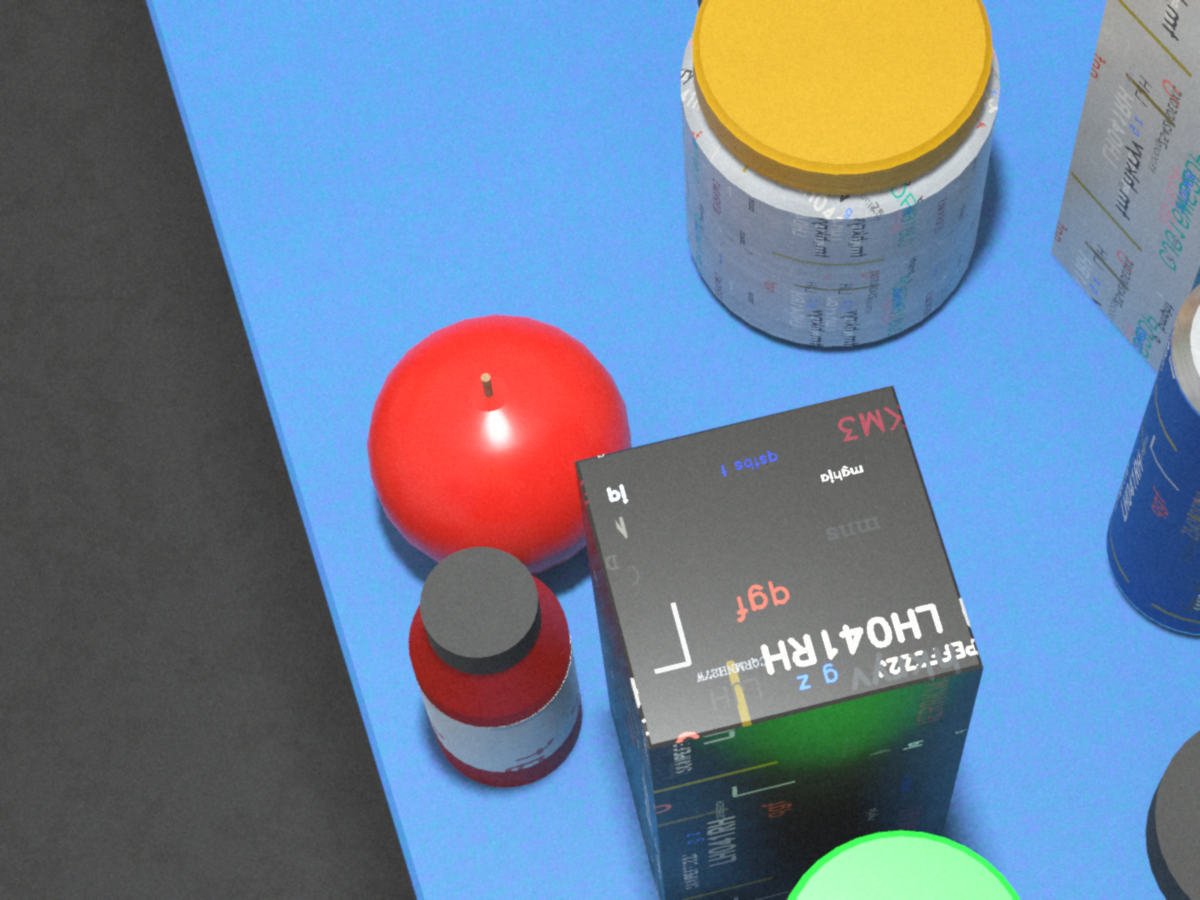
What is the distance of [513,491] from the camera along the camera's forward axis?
0.71 m

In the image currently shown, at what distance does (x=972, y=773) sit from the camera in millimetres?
732

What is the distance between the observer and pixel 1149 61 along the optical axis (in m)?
0.67

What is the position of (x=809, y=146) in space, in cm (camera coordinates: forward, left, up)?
(69.9, -5.6, 8.1)

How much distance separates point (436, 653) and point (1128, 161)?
0.23 m

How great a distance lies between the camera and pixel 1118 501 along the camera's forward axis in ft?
2.40

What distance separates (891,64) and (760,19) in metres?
0.04

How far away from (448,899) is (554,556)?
99 mm

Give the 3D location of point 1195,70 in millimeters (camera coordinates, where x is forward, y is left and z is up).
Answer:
(654, -148, 95)

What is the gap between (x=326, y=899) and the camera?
1593 mm

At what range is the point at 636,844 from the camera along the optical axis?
729mm

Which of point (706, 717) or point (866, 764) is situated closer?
point (706, 717)

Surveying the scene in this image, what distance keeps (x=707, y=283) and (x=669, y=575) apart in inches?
9.11

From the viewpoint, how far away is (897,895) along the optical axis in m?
0.61

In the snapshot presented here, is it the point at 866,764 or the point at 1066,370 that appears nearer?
the point at 866,764

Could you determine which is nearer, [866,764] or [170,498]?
[866,764]

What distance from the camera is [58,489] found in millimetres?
1715

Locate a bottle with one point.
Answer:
(495, 668)
